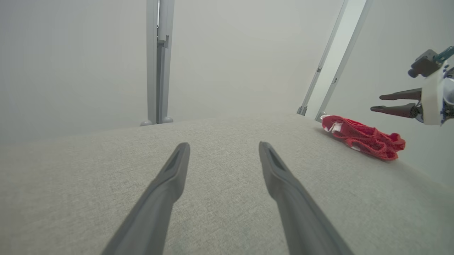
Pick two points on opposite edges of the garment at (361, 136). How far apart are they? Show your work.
Real span ≈ 5.3 cm
Edge pixels: (357, 150), (365, 125)
Span in the image = √((365 − 357)² + (150 − 125)²) = 26 px
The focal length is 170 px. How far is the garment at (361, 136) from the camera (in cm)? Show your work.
Distance = focal length × real span / span in the image = 170 × 5.3 / 26 = 34.7 cm
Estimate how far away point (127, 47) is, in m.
0.440
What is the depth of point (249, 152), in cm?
25.3
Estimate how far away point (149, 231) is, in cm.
5.5
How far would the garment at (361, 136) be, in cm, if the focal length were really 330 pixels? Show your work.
Distance = focal length × real span / span in the image = 330 × 5.3 / 26 = 67.3 cm
